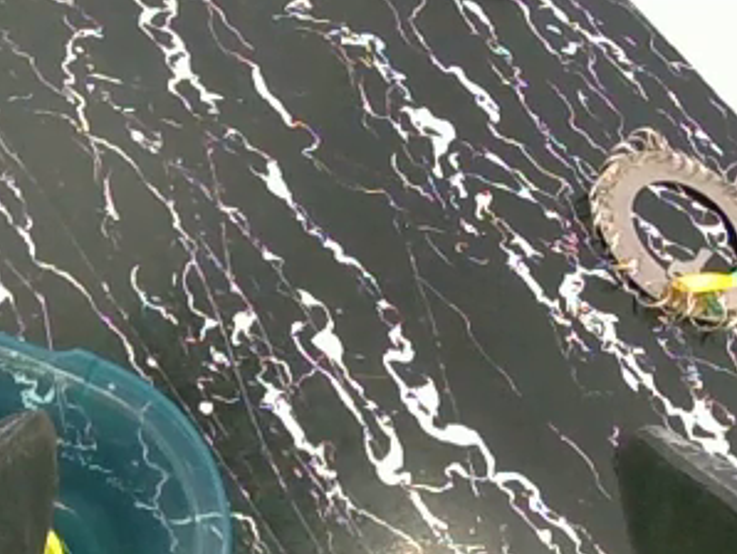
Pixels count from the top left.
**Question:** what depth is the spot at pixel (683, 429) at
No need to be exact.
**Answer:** approximately 0.58 m

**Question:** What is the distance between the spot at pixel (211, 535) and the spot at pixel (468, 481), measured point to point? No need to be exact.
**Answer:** approximately 0.19 m

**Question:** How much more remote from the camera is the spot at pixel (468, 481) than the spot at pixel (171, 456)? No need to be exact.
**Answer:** approximately 0.13 m

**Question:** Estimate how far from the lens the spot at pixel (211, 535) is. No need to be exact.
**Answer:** approximately 0.37 m

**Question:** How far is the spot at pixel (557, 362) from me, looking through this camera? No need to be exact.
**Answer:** approximately 0.58 m

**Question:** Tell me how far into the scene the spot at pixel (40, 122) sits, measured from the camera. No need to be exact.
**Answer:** approximately 0.54 m

